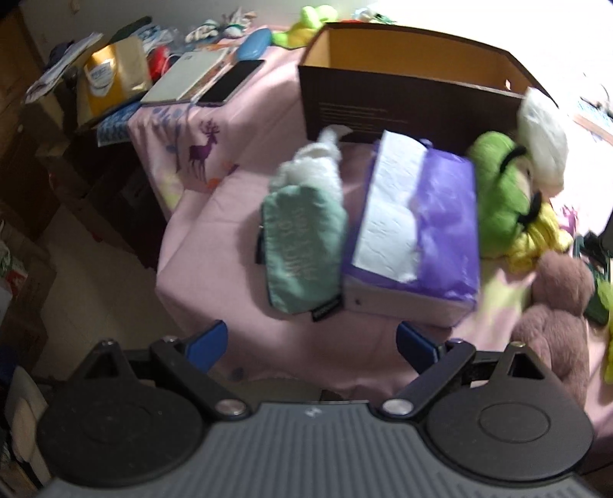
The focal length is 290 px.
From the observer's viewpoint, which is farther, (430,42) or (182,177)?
(182,177)

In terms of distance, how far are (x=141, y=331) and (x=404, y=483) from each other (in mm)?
1261

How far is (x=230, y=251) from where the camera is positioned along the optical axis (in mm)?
277

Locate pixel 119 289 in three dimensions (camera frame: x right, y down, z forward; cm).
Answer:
(-94.5, 16.6, 112.6)

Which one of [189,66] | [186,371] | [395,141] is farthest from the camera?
[189,66]

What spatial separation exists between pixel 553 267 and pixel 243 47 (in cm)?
70.6

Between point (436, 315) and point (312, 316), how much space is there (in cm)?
10.0

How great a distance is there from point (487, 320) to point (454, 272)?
82mm

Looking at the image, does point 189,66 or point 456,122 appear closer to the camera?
point 456,122

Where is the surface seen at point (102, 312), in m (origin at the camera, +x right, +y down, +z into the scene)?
(-1.034, 0.280, 1.071)

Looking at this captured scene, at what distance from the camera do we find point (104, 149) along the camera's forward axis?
818 mm

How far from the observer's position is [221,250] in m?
0.279

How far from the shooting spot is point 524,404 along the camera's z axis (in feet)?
0.152

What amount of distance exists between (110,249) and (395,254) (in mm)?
1587

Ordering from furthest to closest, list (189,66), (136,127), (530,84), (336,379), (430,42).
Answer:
(189,66) > (136,127) > (430,42) > (530,84) > (336,379)

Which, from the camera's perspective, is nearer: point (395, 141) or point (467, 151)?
point (395, 141)

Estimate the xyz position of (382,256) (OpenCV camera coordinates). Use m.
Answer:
(0.041, 0.002, 0.175)

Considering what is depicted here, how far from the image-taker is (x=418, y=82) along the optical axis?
237 millimetres

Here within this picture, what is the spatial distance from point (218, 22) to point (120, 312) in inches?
48.83

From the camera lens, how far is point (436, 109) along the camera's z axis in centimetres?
26.3

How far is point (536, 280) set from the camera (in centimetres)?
20.0

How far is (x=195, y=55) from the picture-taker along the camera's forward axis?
568mm

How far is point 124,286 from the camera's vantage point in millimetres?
1126
